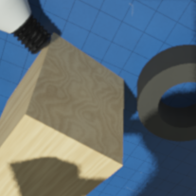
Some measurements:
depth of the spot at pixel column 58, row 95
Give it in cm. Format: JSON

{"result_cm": 14.1}

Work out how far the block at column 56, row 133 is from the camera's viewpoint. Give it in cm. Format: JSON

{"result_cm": 12.6}

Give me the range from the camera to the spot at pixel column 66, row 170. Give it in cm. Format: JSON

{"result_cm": 14.0}

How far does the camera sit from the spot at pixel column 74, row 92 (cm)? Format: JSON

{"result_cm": 15.0}

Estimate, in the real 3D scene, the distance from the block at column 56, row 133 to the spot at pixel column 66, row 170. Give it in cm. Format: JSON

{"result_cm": 2.3}

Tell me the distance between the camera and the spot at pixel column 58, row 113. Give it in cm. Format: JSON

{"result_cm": 13.3}

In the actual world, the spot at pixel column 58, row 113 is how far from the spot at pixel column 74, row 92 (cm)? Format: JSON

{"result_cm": 2.0}

